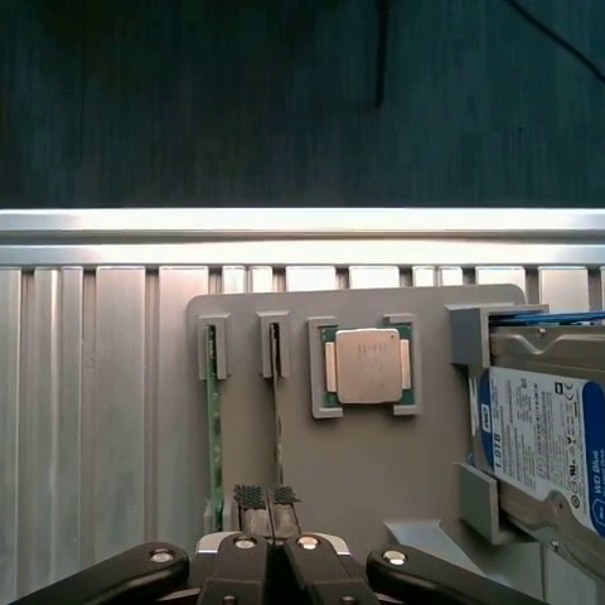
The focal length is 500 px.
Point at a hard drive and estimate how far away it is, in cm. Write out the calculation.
Location: (561, 431)
Endpoints: (560, 325), (560, 553)
Apparent size = 553 - 325 = 228 px
True size ≈ 10.0 cm
Depth = focal length · true size / apparent size = 500 · 10.0 / 228 = 21.9 cm
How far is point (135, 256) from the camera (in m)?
0.314
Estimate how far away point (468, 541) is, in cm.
29.7
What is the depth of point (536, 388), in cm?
22.6
